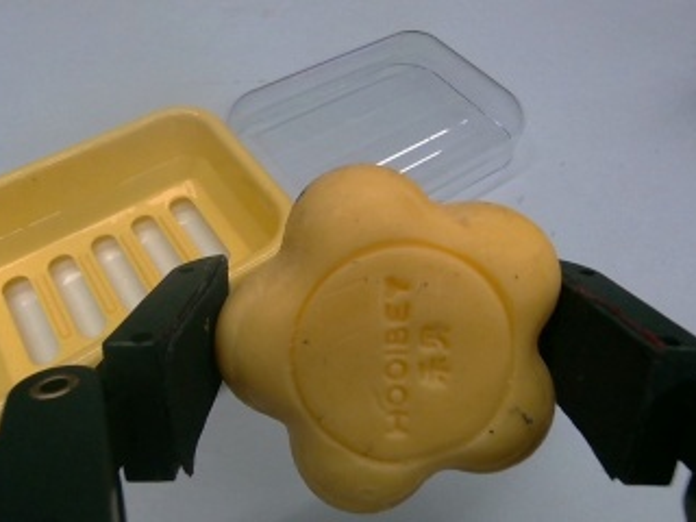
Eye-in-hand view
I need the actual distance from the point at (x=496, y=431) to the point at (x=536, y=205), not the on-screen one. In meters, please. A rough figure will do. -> 0.27m
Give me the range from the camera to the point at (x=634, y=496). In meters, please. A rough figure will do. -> 0.23m
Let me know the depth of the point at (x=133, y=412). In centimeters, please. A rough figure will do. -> 7cm
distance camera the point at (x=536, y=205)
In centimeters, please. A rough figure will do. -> 32cm
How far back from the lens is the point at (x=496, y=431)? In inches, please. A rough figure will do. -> 3in
